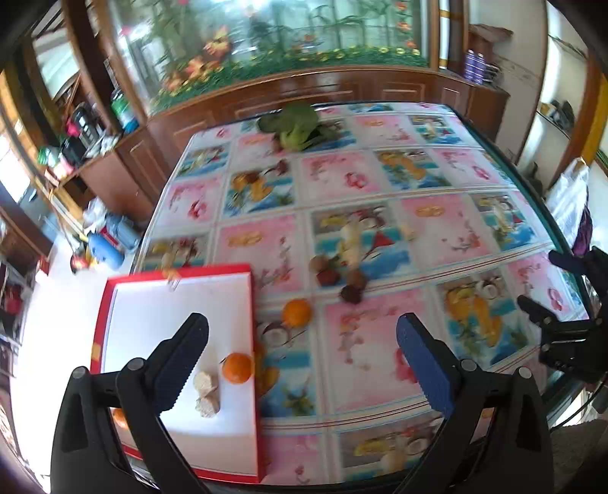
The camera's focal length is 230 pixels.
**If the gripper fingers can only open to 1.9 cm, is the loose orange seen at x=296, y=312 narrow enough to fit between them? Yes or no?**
no

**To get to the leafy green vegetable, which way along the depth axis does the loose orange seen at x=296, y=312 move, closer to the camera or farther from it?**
farther

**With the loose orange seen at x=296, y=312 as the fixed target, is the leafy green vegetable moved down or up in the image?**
down

